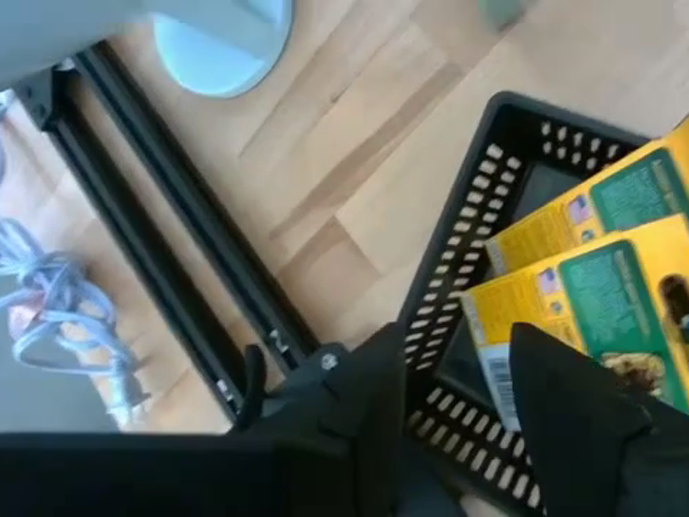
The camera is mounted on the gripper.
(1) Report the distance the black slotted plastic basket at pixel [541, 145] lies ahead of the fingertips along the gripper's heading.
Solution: 10.5 centimeters
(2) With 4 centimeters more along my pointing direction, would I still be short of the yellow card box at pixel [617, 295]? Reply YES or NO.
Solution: YES
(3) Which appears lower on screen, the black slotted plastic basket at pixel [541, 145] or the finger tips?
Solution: the finger tips
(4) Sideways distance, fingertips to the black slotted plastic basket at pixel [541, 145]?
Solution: 4.4 centimeters to the right
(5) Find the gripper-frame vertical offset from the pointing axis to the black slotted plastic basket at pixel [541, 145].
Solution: 3.5 centimeters up
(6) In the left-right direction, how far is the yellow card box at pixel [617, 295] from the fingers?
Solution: 6.3 centimeters to the right
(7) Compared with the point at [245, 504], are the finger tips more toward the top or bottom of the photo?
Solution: top
